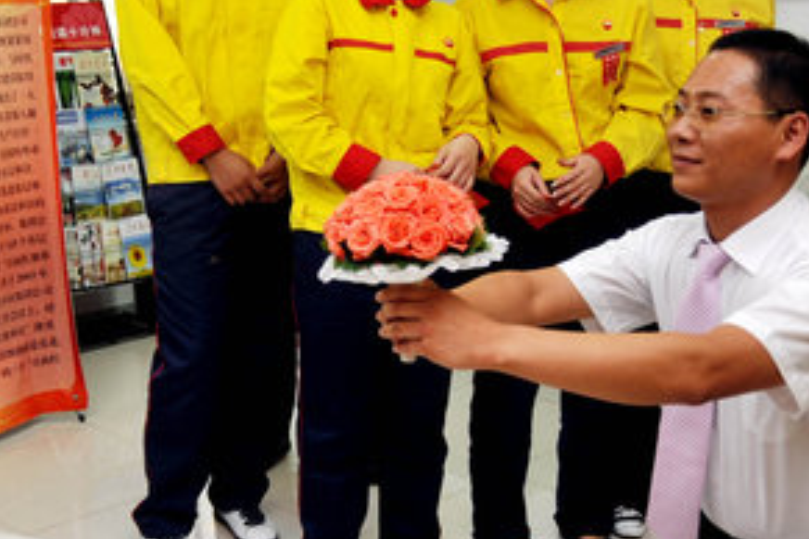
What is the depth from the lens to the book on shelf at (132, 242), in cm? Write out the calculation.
Edge pixels: (132, 215), (142, 277)
True size across the line of sight ≈ 23.9 cm
Apparent size = √((142 - 132)² + (277 - 215)²) = 63 px
Focal length ≈ 1120 px
Depth = focal length × true size / apparent size = 1120 × 23.9 / 63 = 424.9 cm
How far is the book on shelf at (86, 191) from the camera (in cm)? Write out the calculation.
Edge pixels: (84, 163), (89, 218)
True size across the line of sight ≈ 20.6 cm
Apparent size = √((89 - 84)² + (218 - 163)²) = 55 px
Depth = focal length × true size / apparent size = 1120 × 20.6 / 55 = 419.5 cm
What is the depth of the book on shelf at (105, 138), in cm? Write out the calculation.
Edge pixels: (102, 107), (112, 159)
True size across the line of sight ≈ 19.4 cm
Apparent size = √((112 - 102)² + (159 - 107)²) = 53 px
Depth = focal length × true size / apparent size = 1120 × 19.4 / 53 = 410.0 cm
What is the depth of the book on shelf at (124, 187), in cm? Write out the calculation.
Edge pixels: (119, 158), (126, 216)
True size across the line of sight ≈ 21.9 cm
Apparent size = √((126 - 119)² + (216 - 158)²) = 58 px
Depth = focal length × true size / apparent size = 1120 × 21.9 / 58 = 422.9 cm
